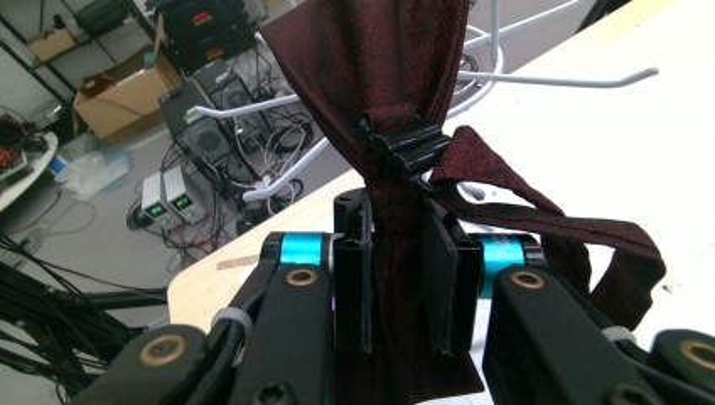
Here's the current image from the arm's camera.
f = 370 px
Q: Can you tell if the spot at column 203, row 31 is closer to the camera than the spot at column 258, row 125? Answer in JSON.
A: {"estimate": false}
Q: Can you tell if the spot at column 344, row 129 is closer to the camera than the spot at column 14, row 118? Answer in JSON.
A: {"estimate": true}
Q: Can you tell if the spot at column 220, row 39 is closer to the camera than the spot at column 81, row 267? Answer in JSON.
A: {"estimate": false}
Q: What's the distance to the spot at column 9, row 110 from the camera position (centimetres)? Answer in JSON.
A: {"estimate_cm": 231}
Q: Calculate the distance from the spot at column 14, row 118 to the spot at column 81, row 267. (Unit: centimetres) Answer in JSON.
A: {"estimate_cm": 144}
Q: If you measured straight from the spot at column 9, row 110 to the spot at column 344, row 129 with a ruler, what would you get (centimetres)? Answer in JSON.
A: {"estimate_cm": 317}
